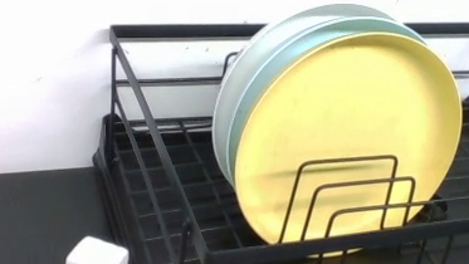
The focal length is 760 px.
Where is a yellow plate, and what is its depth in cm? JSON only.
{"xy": [347, 127], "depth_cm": 62.4}
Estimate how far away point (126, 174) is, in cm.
70.2
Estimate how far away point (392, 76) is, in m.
0.625
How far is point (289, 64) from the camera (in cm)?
57.1
